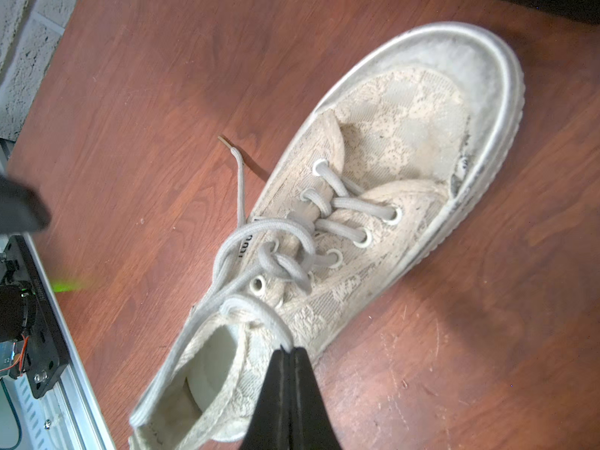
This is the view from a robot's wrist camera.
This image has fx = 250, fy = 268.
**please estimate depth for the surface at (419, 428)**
Approx. 14.6 cm

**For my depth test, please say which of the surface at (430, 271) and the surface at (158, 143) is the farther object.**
The surface at (158, 143)

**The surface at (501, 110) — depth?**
Approx. 9.9 cm

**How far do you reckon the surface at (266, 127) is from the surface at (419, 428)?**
Approx. 20.6 cm

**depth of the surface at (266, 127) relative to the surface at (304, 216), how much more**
Approx. 7.6 cm

